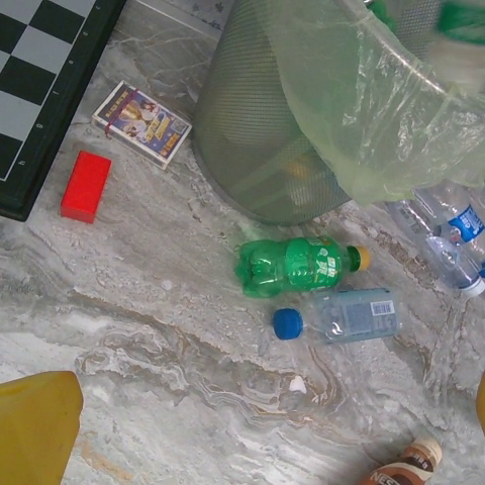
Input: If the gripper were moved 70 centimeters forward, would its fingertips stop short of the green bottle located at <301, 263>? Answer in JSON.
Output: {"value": false}
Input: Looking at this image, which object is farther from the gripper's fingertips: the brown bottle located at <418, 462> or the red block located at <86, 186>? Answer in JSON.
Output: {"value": "brown bottle"}
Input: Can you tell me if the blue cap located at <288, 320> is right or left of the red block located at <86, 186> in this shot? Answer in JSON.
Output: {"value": "right"}
